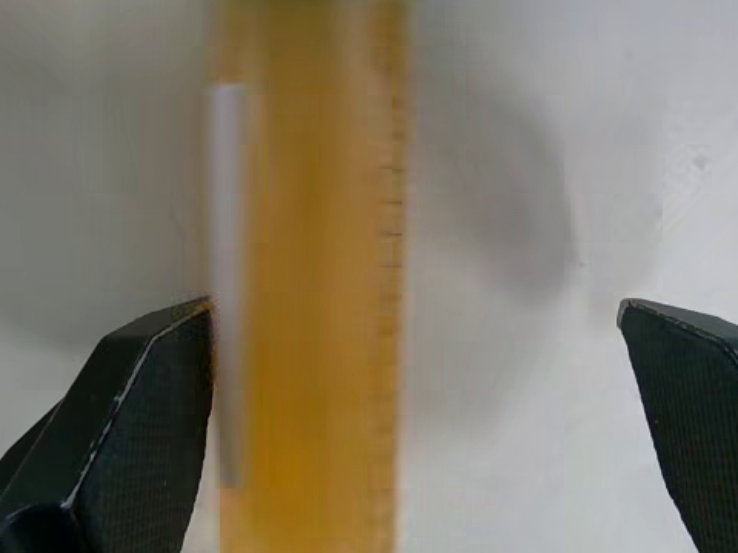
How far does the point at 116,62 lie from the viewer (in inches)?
3.76

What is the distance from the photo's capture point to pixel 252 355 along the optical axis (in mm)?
87

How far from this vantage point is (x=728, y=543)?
0.240 ft

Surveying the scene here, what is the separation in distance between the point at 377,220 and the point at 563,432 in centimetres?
6.0

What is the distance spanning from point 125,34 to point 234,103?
0.029 meters

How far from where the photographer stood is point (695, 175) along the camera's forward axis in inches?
4.73

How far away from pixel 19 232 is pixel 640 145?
11.2 cm

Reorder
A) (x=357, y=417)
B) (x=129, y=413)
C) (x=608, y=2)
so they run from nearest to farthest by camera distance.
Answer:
(x=129, y=413) < (x=357, y=417) < (x=608, y=2)

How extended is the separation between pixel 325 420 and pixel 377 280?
22mm

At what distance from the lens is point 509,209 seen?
113 millimetres

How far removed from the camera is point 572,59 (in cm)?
11.2

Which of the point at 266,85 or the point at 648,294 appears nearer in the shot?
the point at 266,85

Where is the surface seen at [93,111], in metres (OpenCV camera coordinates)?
(-0.044, -0.026, 0.096)

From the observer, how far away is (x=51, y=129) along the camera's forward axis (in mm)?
96

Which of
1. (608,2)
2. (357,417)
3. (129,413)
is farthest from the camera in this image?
(608,2)

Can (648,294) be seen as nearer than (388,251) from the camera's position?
No

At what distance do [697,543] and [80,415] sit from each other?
78 mm

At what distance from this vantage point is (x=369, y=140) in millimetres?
85

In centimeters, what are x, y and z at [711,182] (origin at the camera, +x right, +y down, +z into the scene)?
(6.8, -1.9, 12.1)

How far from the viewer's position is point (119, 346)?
74 millimetres

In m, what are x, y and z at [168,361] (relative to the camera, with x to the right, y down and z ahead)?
(-0.026, 0.011, 0.078)

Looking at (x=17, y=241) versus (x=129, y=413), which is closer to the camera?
(x=129, y=413)

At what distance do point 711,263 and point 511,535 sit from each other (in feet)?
0.220
